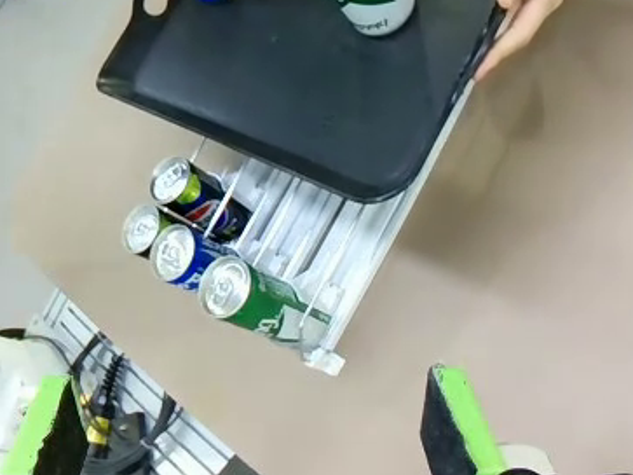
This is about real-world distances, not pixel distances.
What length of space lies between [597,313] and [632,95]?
0.20 metres

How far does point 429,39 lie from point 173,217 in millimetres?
311

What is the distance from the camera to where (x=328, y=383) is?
0.59 meters

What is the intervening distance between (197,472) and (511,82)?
0.62 m

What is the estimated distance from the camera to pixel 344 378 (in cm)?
57.9

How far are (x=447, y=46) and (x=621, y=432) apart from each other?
322 mm

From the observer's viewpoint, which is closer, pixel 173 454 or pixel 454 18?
pixel 454 18

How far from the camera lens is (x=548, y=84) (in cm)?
56.3

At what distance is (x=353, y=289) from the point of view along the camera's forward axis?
1.951ft

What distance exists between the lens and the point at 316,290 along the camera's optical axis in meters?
0.61

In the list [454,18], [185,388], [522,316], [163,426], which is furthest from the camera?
[163,426]

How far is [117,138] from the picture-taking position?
2.911ft

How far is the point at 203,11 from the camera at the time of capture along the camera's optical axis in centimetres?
60.8

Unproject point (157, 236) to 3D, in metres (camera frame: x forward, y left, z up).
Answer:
(0.557, 0.142, 0.000)

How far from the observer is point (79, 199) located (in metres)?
0.89

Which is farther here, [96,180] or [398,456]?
[96,180]

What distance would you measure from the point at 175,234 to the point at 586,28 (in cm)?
43.6

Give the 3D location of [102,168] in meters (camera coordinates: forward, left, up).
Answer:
(0.884, 0.311, 0.098)

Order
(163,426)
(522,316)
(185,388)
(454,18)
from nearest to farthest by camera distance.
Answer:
(454,18) < (522,316) < (185,388) < (163,426)

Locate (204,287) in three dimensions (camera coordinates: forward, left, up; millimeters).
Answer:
(508, 90, -41)

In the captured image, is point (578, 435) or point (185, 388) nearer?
point (578, 435)

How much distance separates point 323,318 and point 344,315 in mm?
20

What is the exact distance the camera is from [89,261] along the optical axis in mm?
828
